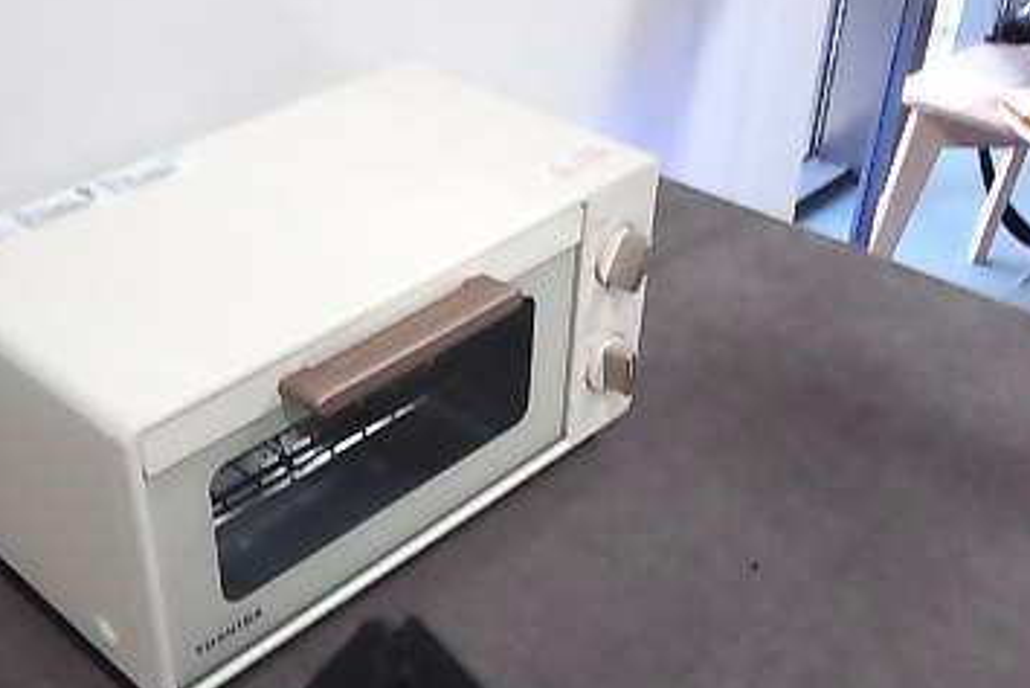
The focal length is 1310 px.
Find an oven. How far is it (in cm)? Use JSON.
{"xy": [282, 352], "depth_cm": 58.1}
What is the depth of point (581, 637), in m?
0.71
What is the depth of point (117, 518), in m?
0.58
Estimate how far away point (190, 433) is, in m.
0.56
